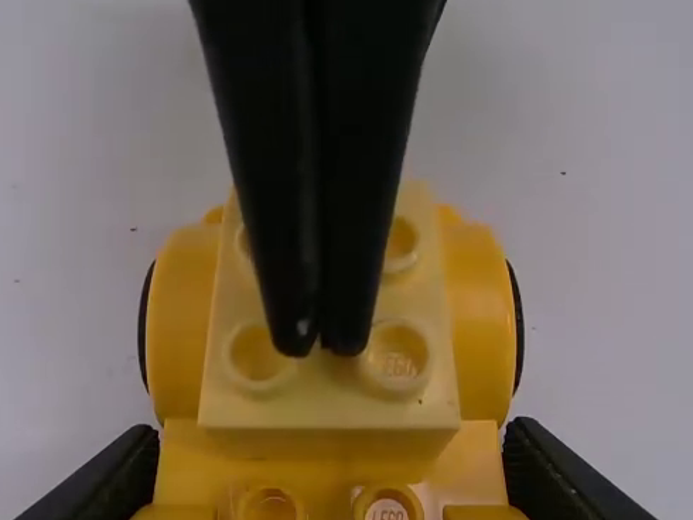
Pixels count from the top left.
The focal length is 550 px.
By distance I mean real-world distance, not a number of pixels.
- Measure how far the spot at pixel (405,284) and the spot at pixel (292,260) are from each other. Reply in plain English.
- It's about 2.2 centimeters.
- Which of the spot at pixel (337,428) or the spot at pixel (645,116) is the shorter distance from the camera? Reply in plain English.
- I'd say the spot at pixel (337,428).
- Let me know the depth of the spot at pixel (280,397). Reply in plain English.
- Somewhere near 7.2 centimeters.
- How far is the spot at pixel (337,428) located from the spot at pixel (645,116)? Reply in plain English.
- It comes to 12.1 centimeters.
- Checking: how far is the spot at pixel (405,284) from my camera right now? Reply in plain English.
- The spot at pixel (405,284) sits about 7.6 centimeters away.
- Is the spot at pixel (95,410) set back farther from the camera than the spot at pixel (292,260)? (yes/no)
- yes
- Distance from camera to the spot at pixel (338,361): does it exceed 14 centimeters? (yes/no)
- no
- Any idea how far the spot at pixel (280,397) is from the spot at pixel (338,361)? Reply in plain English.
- ~0.9 centimeters
